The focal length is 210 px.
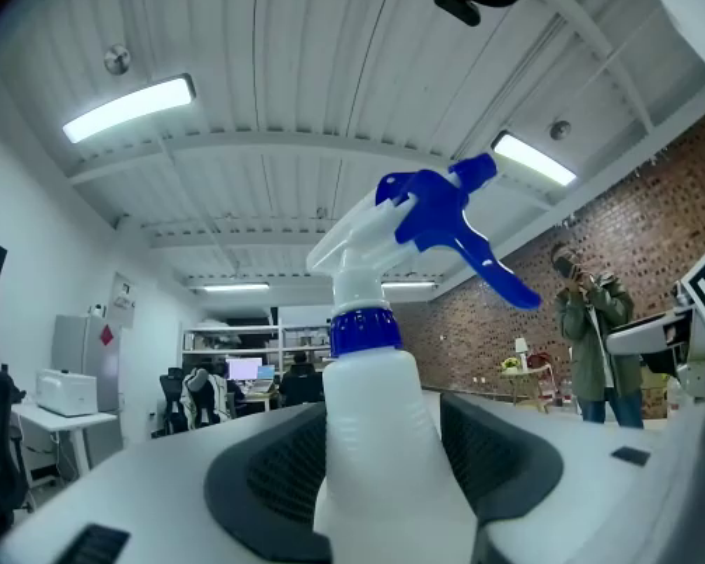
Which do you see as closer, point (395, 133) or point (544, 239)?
point (395, 133)

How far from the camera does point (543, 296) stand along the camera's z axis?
2.21m

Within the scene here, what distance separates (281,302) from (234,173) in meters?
2.91

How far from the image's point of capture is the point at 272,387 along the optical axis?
2823mm

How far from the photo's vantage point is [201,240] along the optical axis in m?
2.61

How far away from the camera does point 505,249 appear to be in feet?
9.47

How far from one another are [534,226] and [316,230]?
3.13m

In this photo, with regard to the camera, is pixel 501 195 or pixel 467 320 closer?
pixel 501 195

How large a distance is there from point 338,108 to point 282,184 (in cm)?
97.0

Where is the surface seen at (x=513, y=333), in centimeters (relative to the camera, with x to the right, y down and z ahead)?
(248.9, 78.6, 265.6)

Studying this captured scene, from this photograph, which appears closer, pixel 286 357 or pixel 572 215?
pixel 572 215

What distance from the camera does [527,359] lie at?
5.854ft

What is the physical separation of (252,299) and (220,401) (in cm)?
263.4

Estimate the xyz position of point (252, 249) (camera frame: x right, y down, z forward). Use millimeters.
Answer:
(-1532, -511, 3164)

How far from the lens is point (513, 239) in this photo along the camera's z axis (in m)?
2.71

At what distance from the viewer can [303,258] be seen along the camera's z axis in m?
3.58

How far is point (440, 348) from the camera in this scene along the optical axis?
4.52 meters
